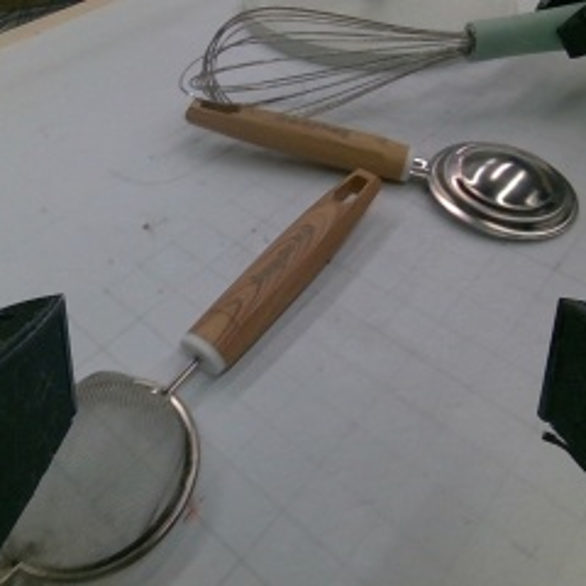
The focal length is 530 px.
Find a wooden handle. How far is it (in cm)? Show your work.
Position in the image: (240, 316)
Endpoints: (267, 252), (303, 285)
Size in pixels = √((303 - 267)² + (285 - 252)²) = 49 px
True size ≈ 2.0 cm
Depth = focal length · true size / size in pixels = 530 · 2.0 / 49 = 21.6 cm
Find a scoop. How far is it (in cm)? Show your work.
Position in the image: (504, 191)
Endpoints: (245, 105), (574, 215)
Size in pixels = √((574 - 245)² + (215 - 105)²) = 347 px
True size ≈ 17.3 cm
Depth = focal length · true size / size in pixels = 530 · 17.3 / 347 = 26.4 cm
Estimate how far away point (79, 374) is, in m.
0.205
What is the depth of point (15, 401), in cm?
7.5
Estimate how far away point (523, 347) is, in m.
0.206
